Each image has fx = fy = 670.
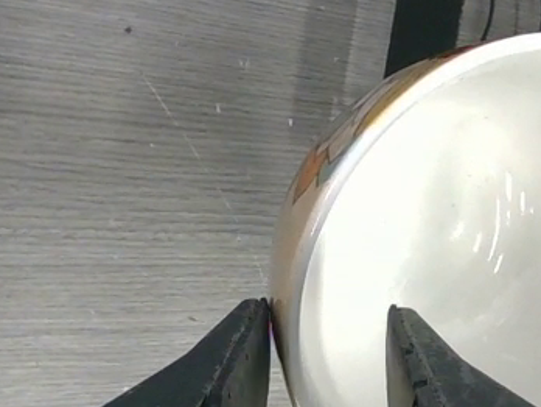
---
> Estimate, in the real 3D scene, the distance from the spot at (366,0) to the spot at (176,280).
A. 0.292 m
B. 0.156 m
B
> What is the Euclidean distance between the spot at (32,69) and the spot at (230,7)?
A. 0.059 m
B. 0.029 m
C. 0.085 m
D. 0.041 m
C
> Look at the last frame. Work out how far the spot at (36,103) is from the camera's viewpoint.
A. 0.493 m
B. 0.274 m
B
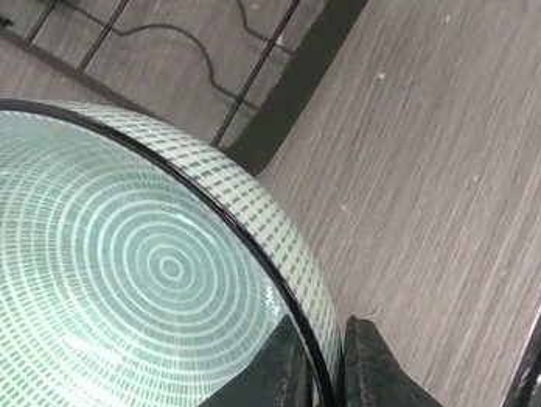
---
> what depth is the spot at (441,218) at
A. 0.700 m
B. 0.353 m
B
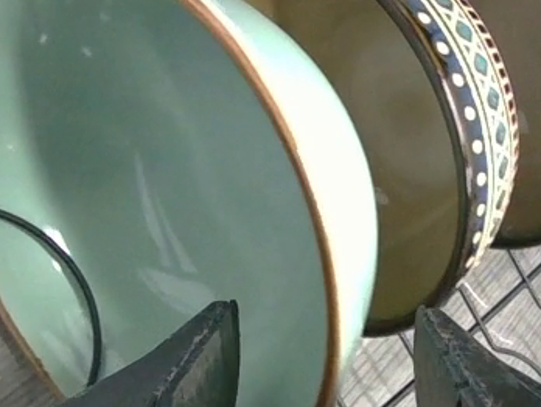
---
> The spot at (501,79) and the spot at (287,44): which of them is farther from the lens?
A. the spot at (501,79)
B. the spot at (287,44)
A
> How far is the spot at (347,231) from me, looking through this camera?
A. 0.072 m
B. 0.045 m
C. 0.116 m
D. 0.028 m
C
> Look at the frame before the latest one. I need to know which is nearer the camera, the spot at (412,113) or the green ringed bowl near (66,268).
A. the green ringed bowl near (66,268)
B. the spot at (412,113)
A
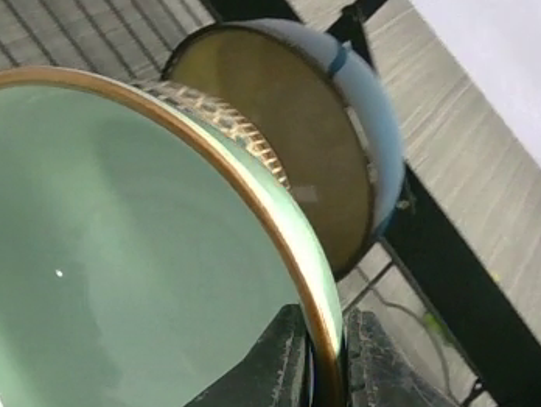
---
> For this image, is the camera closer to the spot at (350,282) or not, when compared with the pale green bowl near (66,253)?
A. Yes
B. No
B
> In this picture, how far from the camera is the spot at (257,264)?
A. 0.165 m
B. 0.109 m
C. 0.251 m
A
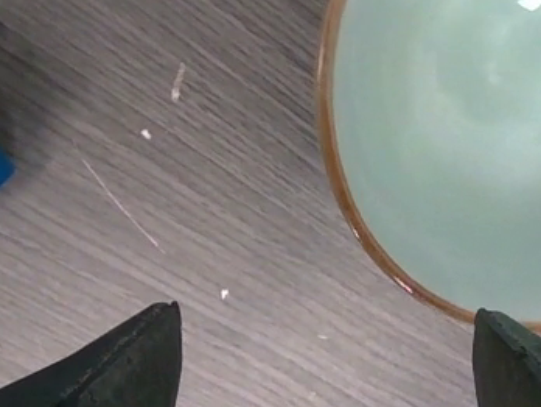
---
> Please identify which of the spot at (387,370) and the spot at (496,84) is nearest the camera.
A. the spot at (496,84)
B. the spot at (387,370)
A
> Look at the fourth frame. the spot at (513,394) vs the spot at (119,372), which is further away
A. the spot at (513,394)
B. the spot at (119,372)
A
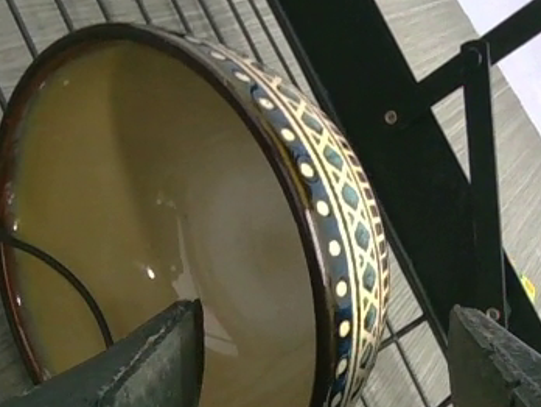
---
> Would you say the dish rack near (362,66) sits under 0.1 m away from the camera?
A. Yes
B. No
B
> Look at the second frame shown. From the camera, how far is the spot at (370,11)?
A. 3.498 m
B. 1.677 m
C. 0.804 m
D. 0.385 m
D
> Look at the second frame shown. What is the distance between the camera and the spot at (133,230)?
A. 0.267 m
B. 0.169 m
B
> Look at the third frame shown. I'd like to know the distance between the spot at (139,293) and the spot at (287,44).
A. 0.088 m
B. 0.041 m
A
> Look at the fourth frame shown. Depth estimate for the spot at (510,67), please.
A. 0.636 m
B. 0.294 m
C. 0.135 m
A
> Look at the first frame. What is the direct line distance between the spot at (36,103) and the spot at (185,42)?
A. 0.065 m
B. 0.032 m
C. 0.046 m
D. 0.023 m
A
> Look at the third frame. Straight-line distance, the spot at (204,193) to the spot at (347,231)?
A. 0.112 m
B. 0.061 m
B
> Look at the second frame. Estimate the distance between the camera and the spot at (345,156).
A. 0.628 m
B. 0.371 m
B
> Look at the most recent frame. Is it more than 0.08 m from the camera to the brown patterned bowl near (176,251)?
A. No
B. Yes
B
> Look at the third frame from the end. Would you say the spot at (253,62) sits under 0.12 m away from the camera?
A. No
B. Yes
A
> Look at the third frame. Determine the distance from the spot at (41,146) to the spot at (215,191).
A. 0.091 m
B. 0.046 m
B
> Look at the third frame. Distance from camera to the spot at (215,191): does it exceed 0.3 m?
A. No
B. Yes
A
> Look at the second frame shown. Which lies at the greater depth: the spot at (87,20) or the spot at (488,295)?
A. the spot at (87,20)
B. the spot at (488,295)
A
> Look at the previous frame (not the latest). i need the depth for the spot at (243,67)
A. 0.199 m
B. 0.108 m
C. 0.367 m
A
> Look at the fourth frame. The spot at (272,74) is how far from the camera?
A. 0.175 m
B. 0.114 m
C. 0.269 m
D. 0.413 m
C
